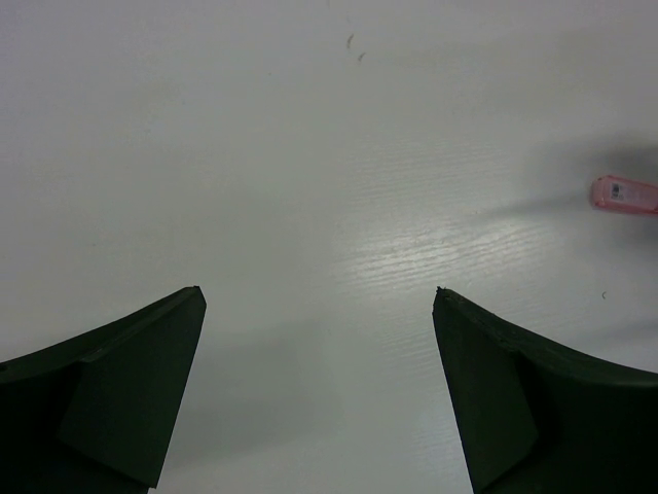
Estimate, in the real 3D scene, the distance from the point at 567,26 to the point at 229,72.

~29.8cm

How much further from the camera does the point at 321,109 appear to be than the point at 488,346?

~22.7cm

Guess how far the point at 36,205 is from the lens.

~29.4cm

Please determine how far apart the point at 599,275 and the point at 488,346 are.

~29.3cm

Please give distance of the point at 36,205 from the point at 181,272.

~11.8cm

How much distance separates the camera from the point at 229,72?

~32.1cm

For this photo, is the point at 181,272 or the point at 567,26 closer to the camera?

The point at 181,272

